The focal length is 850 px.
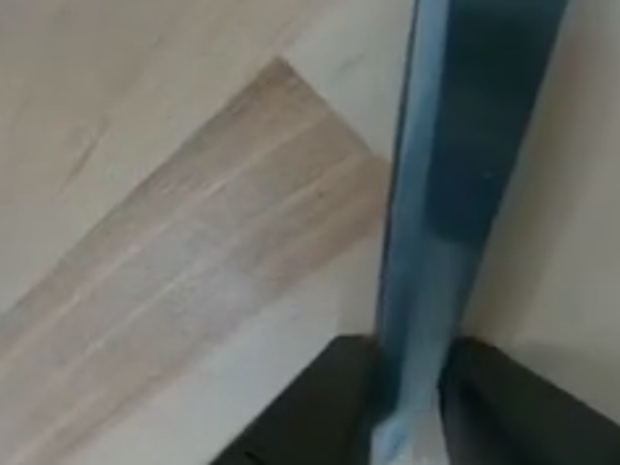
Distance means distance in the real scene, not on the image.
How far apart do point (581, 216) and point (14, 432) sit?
7.9 cm

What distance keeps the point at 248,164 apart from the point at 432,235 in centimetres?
2.1

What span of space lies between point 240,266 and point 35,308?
0.089 ft

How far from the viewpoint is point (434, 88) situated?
0.080 meters

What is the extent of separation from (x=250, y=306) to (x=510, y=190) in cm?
3.3

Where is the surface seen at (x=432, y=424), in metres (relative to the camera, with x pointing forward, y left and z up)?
(0.104, -0.015, -0.023)

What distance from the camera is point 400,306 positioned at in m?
0.095

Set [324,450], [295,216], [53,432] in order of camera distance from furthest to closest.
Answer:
[53,432] > [295,216] > [324,450]

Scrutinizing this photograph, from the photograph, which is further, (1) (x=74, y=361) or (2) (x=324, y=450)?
(1) (x=74, y=361)

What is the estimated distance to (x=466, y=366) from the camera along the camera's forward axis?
0.095 metres

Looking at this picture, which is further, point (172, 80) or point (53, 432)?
point (53, 432)

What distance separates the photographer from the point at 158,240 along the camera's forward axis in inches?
3.84

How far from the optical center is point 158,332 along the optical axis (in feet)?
0.341

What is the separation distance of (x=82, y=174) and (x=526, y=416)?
53 millimetres

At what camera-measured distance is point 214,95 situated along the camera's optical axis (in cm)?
8.8

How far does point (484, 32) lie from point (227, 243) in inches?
1.48

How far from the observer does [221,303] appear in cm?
10.1

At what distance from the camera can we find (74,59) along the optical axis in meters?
0.088

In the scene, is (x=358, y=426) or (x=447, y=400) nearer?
(x=358, y=426)

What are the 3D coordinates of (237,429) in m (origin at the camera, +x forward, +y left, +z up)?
(0.110, 0.009, -0.025)

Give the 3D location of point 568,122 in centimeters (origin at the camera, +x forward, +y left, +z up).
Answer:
(8.4, -2.6, 1.1)

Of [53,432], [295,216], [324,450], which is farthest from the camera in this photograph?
[53,432]

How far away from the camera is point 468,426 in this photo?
9.2cm
